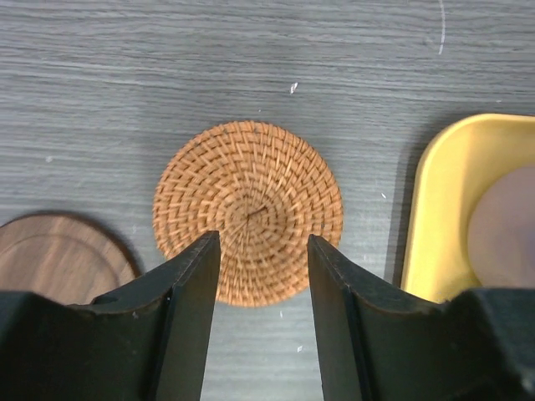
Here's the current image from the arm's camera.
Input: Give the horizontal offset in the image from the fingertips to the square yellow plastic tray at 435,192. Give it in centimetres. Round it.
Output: right: 9 cm
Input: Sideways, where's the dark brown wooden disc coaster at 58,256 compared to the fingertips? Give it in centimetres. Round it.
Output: left: 11 cm
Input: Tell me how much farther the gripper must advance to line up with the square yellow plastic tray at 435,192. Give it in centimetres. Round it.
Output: roughly 3 cm
